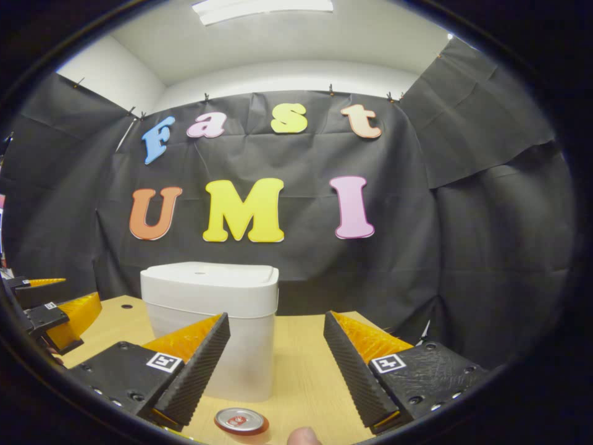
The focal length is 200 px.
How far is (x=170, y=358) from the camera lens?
2.23 inches

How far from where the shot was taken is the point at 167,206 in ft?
2.609

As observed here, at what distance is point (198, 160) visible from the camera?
0.842 m

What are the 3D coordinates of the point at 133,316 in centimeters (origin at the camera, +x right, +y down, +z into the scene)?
(-63.1, 41.5, 48.3)

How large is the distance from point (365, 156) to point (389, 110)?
0.423 meters

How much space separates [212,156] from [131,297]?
0.934m

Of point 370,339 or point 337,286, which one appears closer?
point 370,339

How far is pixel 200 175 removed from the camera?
82.8 cm

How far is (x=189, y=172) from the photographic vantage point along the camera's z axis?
83.2 centimetres

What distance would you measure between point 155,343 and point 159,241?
2.909 ft

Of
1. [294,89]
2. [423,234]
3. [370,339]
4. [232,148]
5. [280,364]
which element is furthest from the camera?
[294,89]

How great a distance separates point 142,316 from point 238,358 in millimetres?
642

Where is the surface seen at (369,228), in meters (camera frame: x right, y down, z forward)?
(0.306, 0.026, 0.784)

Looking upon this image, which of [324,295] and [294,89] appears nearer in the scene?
[324,295]

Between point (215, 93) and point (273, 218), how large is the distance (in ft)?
3.873

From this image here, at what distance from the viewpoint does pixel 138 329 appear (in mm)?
403

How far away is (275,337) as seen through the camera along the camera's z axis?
0.547 metres

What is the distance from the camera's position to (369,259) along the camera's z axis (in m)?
0.781

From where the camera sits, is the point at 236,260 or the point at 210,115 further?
the point at 210,115

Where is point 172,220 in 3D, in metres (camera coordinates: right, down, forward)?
(-0.570, -0.013, 0.784)

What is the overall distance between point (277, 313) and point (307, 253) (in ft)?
1.048

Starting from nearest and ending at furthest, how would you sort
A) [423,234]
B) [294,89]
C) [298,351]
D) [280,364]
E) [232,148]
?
1. [280,364]
2. [298,351]
3. [423,234]
4. [232,148]
5. [294,89]

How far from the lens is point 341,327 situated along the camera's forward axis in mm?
115
